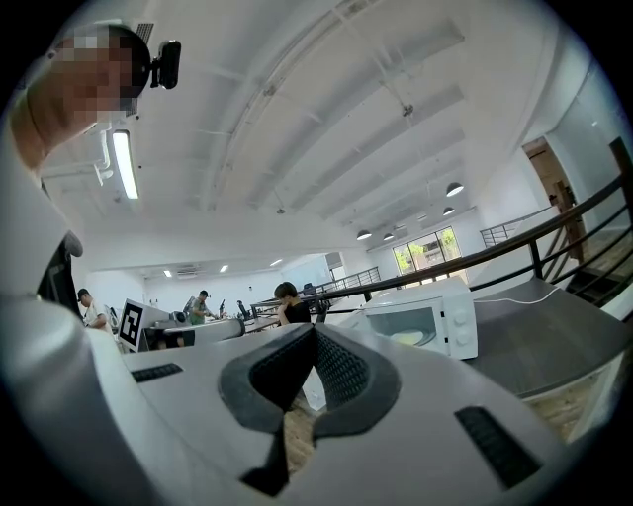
Find the distance between the spot at pixel column 300, row 189 and the camera. Give it in m. Tell me briefly.
Somewhere near 4.25 metres.
Is the spot at pixel column 363, row 309 less than 0.43 metres away from where the picture was taken?
no
How far from the camera would you say the spot at pixel column 211, row 191 is in m? Tell me briefly.
Looks like 2.83 metres.
What's the spatial distance between the spot at pixel column 370, row 146 and the spot at pixel column 363, row 309 in m? Tell me briefly.
Close to 3.94 metres.
I need the actual distance from the spot at pixel column 353, row 149 to the spot at pixel column 381, row 120, not the on-screen one. Give it in m. Answer in a sentence.
My estimate is 0.96 metres.
Give me the range from the camera to the spot at pixel column 370, row 146. Give it in m. Tell me briefly.
About 3.12 metres.
How much extra distance from the camera does the spot at pixel column 380, row 179 have compared with the spot at pixel column 353, row 149 in m? Tell me briefly.
Something like 1.15 metres.
